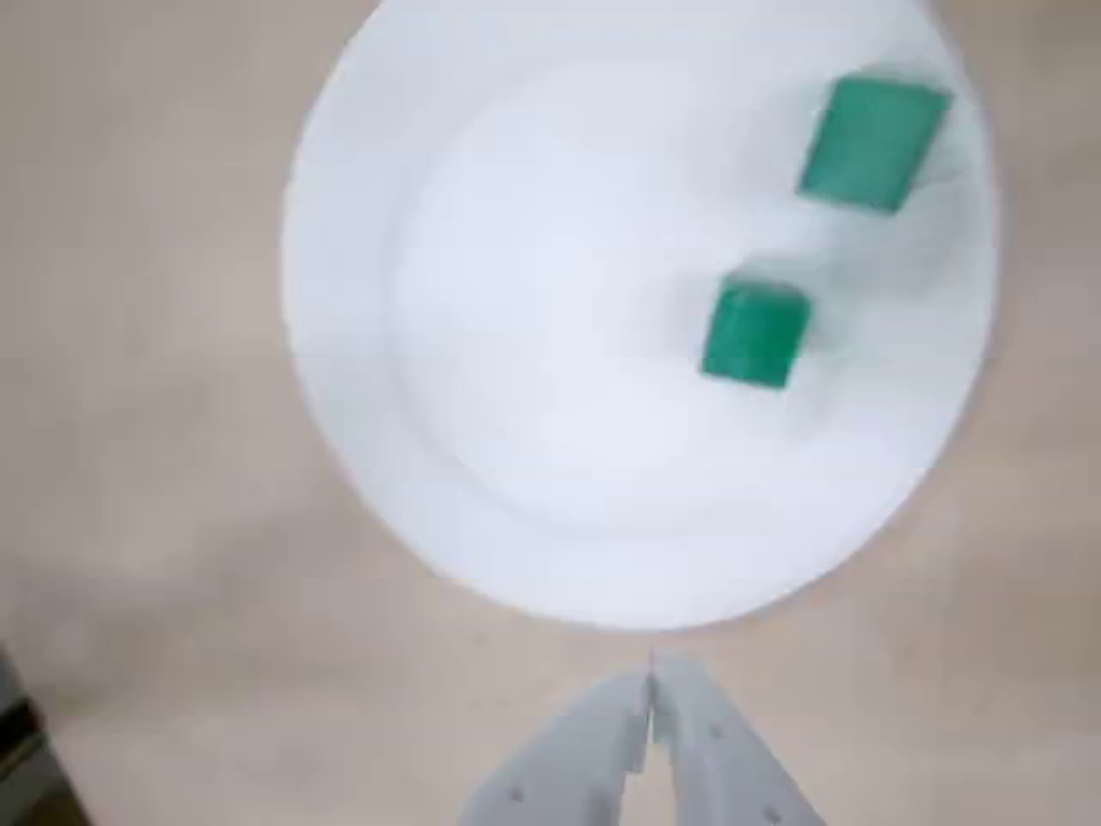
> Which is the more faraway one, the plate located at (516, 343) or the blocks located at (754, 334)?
The plate.
